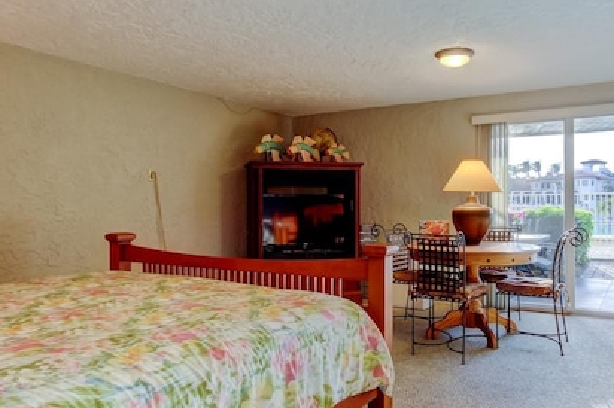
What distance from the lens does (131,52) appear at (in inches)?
137

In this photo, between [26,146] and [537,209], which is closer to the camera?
[26,146]

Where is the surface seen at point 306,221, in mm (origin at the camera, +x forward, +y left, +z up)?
(5044, -12, -181)

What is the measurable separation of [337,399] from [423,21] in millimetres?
2117

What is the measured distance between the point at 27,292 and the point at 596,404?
294 centimetres

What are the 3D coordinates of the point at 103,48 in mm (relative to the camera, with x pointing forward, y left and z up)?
(3389, 1392, 1087)

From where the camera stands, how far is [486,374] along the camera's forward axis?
2828 millimetres

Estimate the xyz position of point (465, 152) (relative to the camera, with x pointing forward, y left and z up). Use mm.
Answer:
(4609, -1651, 534)

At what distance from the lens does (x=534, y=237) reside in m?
4.33

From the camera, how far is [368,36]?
116 inches

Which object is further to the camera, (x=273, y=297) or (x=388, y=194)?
(x=388, y=194)

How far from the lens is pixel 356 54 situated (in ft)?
10.9

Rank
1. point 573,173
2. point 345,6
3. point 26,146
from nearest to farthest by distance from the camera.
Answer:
point 345,6 < point 26,146 < point 573,173

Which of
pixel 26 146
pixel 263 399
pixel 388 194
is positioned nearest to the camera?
pixel 263 399

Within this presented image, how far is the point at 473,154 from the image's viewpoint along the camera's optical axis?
4570mm

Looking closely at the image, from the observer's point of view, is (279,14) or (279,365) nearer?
(279,365)

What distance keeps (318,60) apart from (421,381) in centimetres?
237

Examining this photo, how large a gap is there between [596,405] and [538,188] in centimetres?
247

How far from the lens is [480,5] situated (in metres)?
2.40

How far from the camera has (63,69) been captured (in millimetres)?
3653

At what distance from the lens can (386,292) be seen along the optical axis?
2193 millimetres

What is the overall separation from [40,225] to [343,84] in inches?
103

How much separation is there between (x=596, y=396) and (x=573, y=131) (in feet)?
8.55
